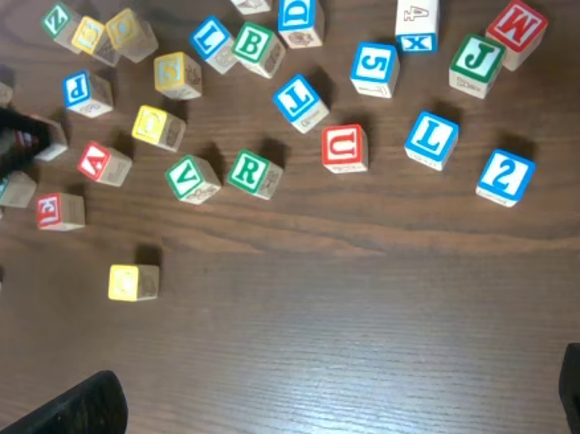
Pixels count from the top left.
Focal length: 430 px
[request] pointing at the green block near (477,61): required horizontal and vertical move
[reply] I'd say 10.5 cm to the right and 5.8 cm up.
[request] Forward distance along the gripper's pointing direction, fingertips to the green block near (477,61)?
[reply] The green block near (477,61) is 25.7 cm ahead.
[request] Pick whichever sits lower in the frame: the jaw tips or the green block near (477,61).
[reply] In the frame, the jaw tips appear lower than the green block near (477,61).
